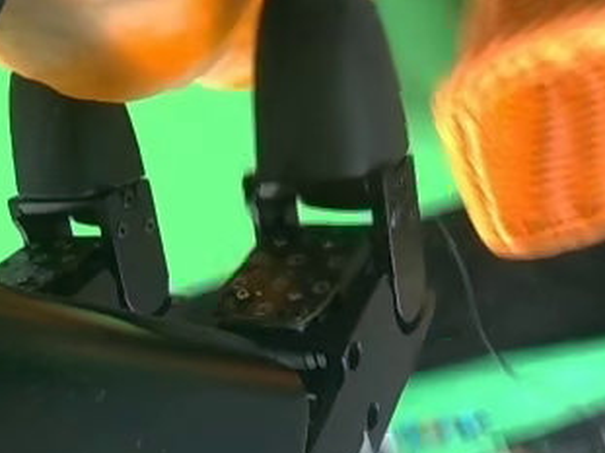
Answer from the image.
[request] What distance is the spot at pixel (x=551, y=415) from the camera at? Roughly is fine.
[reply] Depth: 109 centimetres.
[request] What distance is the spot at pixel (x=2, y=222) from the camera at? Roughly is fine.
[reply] Depth: 41 centimetres.
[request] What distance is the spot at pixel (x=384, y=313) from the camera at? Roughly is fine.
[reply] Depth: 11 centimetres.
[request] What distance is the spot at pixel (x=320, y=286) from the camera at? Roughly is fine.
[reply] Depth: 11 centimetres.
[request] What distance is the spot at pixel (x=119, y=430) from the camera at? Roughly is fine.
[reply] Depth: 7 centimetres.
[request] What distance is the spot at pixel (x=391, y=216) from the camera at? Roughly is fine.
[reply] Depth: 11 centimetres.
